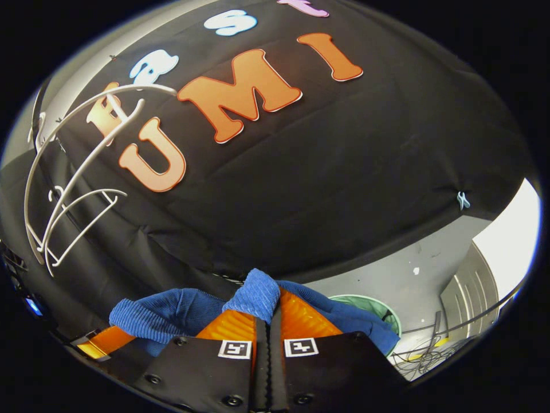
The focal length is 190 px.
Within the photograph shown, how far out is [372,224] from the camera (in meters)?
0.884

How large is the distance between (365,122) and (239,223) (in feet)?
2.396

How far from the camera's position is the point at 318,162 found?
69.7 cm

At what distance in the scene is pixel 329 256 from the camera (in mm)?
963

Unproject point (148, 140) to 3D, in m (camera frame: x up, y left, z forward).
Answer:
(0.288, 0.470, 0.528)

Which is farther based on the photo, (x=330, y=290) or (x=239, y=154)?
(x=330, y=290)

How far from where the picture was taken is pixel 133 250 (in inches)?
22.73

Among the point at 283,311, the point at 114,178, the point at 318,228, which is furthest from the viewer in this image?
the point at 318,228

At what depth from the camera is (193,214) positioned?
0.723m

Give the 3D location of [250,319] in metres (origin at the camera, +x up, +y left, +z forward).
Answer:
(-0.078, 0.014, 0.091)

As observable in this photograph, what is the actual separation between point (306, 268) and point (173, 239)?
0.731 metres

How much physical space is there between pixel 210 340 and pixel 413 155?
1023mm

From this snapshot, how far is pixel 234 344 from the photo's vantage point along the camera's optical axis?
6.1cm

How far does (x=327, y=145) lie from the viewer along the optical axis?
667 mm

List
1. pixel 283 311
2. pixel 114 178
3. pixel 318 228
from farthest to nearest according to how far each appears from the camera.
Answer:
pixel 318 228, pixel 114 178, pixel 283 311

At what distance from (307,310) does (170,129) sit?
712 mm

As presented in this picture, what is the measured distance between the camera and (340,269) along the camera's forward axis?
104.3 centimetres

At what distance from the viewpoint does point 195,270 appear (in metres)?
0.883

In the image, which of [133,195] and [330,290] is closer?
[133,195]

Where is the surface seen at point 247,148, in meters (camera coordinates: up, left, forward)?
(0.238, 0.097, 0.635)

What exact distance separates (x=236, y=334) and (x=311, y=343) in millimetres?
41

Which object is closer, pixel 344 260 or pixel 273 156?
pixel 273 156

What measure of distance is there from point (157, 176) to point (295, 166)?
0.545m
